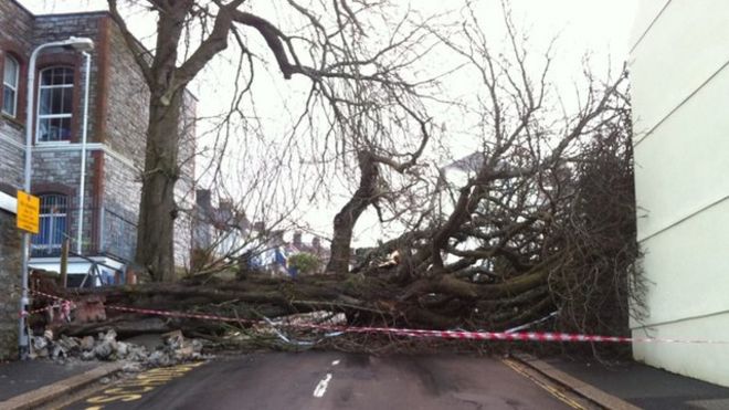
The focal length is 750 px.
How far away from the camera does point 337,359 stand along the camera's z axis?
13.1m

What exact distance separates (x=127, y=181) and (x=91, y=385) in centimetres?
1800

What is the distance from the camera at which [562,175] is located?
561 inches

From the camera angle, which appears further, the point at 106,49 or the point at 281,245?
the point at 106,49

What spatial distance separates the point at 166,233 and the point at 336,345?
19.5ft

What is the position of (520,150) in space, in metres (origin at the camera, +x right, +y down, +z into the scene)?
(2.88, -1.00, 13.88)

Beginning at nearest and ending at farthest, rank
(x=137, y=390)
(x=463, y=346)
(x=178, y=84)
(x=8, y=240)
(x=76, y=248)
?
(x=137, y=390), (x=8, y=240), (x=463, y=346), (x=178, y=84), (x=76, y=248)

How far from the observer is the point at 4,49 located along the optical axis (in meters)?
24.0

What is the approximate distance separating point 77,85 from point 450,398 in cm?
2089

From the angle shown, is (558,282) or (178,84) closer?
(558,282)

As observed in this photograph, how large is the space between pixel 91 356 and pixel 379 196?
6919 mm

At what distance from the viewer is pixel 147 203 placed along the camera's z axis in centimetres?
1828

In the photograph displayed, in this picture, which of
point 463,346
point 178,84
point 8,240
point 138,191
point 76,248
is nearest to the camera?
point 8,240

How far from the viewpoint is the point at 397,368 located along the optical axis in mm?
11984

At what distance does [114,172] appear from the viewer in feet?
86.4

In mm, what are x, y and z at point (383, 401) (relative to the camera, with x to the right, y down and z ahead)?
(231, 2346, 8984)

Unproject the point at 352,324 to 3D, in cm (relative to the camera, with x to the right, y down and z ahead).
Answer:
(-24, 248, 1562)

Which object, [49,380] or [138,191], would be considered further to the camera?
[138,191]

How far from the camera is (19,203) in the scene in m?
11.8

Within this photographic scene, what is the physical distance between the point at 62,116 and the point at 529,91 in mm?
18389

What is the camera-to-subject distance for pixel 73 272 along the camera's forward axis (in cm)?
2412

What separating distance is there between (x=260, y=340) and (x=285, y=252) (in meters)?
6.71

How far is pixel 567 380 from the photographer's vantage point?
1039 centimetres
